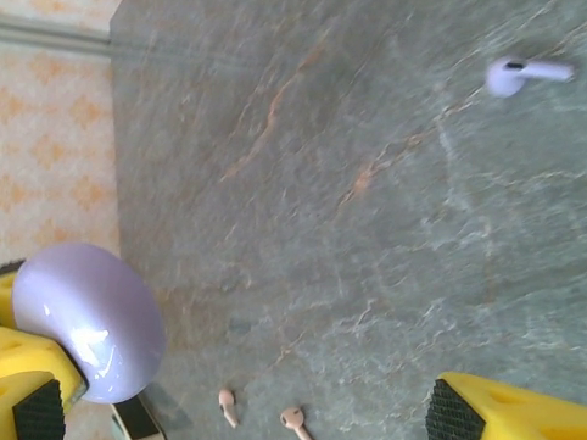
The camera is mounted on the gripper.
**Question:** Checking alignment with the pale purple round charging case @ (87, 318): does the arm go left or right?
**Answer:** Left

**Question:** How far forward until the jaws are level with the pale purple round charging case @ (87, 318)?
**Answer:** Approx. 0.027 metres

